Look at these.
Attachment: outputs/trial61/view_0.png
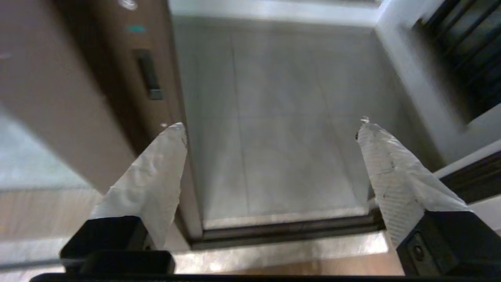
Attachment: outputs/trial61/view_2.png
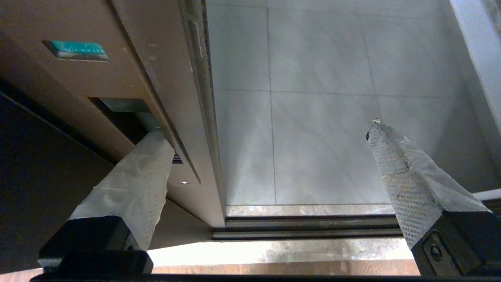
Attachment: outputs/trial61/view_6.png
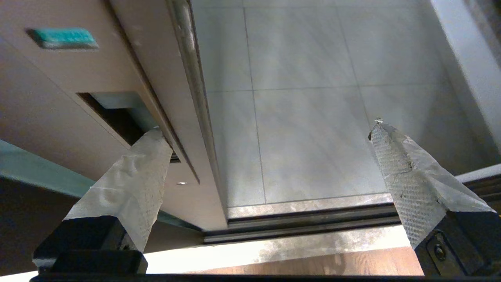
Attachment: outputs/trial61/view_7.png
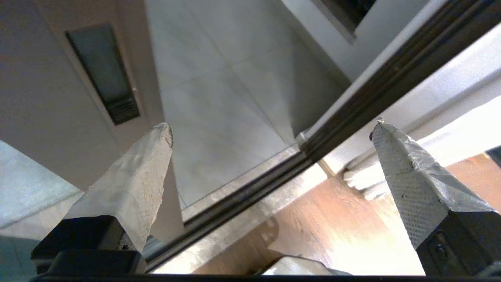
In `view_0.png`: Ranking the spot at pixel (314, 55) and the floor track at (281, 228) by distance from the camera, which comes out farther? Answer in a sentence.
The spot at pixel (314, 55) is farther.

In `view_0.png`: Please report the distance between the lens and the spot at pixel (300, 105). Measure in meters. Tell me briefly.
Maybe 1.64 m.

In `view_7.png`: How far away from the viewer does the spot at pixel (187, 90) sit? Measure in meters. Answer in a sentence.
I'd say 1.39 m.

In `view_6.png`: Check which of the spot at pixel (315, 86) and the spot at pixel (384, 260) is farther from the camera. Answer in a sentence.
The spot at pixel (315, 86) is further away.

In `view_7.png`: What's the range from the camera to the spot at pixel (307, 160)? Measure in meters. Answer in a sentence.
It's roughly 1.39 m from the lens.

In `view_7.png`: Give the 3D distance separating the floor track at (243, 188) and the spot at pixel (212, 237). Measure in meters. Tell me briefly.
0.27 m or so.

